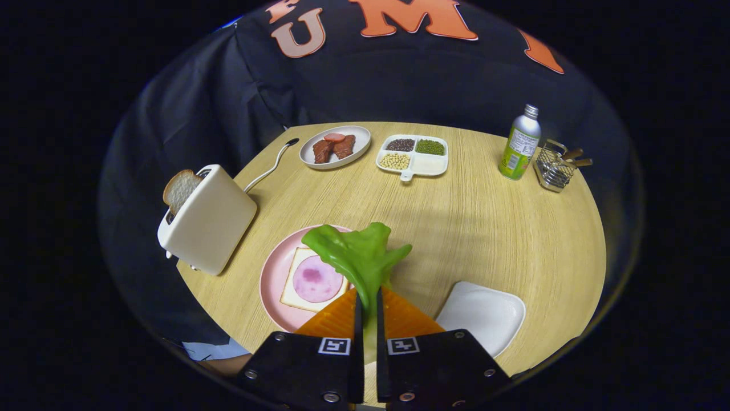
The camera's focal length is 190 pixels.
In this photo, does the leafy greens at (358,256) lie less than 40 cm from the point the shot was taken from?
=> yes
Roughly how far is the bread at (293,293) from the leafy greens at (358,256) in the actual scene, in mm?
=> roughly 156 mm
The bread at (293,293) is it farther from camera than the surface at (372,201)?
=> no
